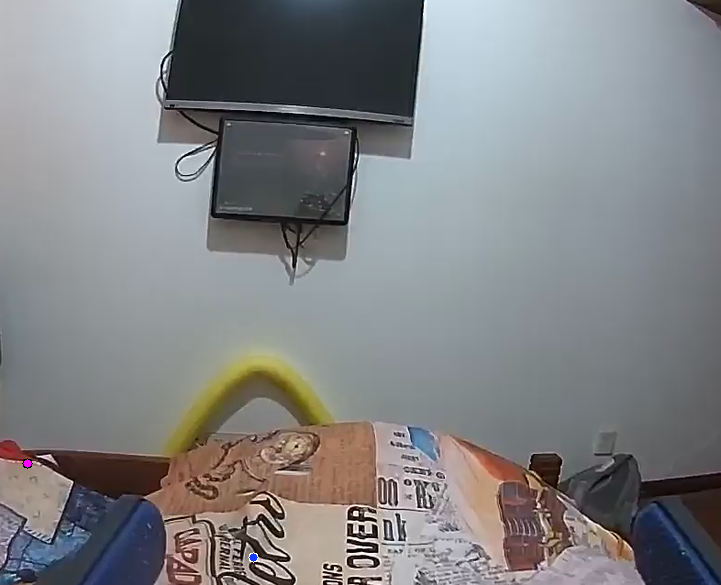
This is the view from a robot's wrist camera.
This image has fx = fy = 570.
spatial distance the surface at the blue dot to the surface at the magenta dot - 0.67 m.
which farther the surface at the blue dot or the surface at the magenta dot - The surface at the magenta dot.
